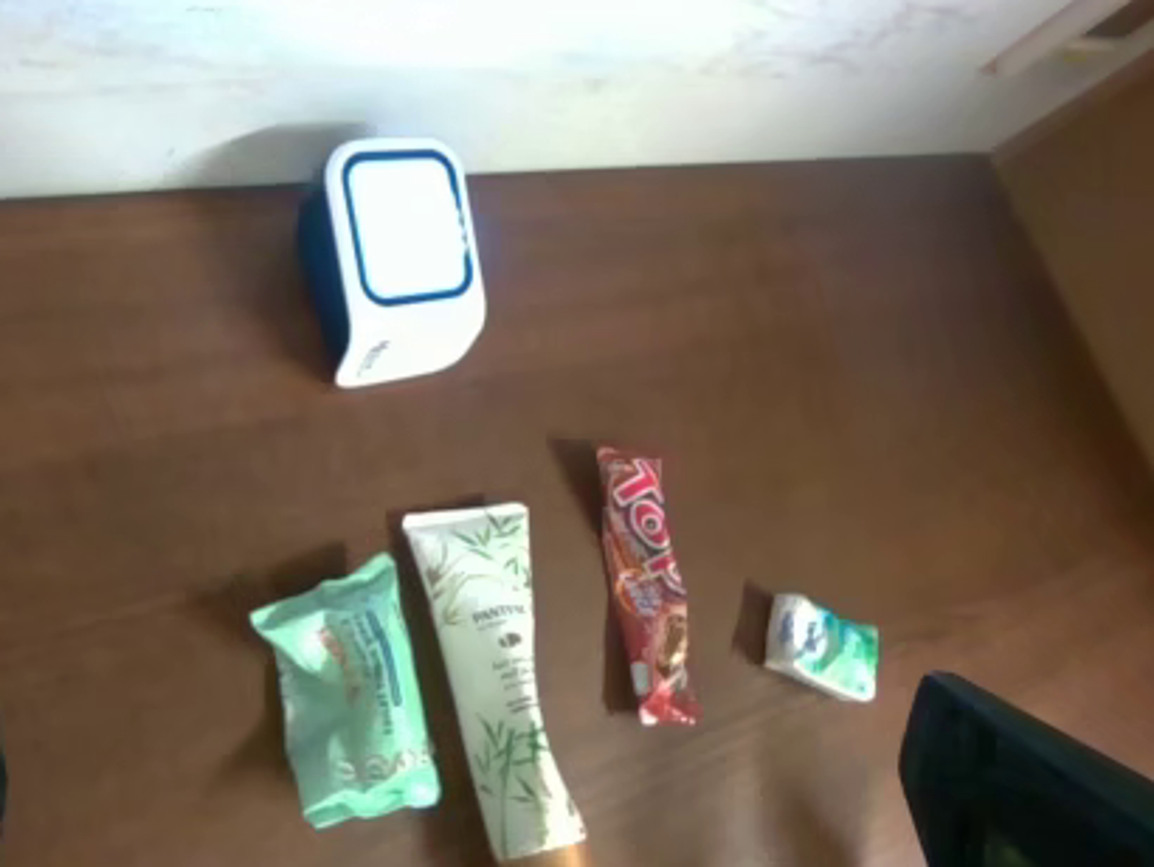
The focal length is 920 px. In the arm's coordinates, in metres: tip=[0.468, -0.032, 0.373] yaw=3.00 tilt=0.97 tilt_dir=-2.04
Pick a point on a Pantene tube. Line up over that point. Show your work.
Pantene tube: pixel (471, 544)
Going straight down, the gripper lands at: (88, 808)
Gap right in the image ≈ 0.183 m
Gap up in the image ≈ 0.142 m
Image right, in the arm's axes = (cos(yaw), sin(yaw)) = (cos(3.00), sin(3.00)) = (-0.990, 0.141)
Image up, in the arm's axes = (-sin(yaw), cos(yaw)) = (-0.141, -0.990)
Move = gap right × image right + gap up × image up = 0.183 × (-0.990, 0.141) + 0.142 × (-0.141, -0.990) = (-0.201, -0.115) m
Goal = tip + move = (0.468, -0.032) + (-0.201, -0.115) = (0.267, -0.147) m
Length of the move = √((-0.201)² + (-0.115)²) = 0.232 m
Lined up before moving (within 0.02 m)? 0.232 ≥ 0.02, so no
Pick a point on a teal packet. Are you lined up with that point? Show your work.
Teal packet: pixel (333, 629)
Going straight down, the gripper lands at: (88, 808)
Gap right in the image ≈ 0.099 m
Gap up in the image ≈ 0.084 m
Image right, in the arm's axes = (cos(yaw), sin(yaw)) = (cos(3.00), sin(3.00)) = (-0.990, 0.141)
Image up, in the arm's axes = (-sin(yaw), cos(yaw)) = (-0.141, -0.990)
Move = gap right × image right + gap up × image up = 0.099 × (-0.990, 0.141) + 0.084 × (-0.141, -0.990) = (-0.110, -0.069) m
Goal = tip + move = (0.468, -0.032) + (-0.110, -0.069) = (0.358, -0.101) m
Length of the move = √((-0.110)² + (-0.069)²) = 0.130 m
Lined up (within 0.02 m)? 0.130 ≥ 0.02, so no
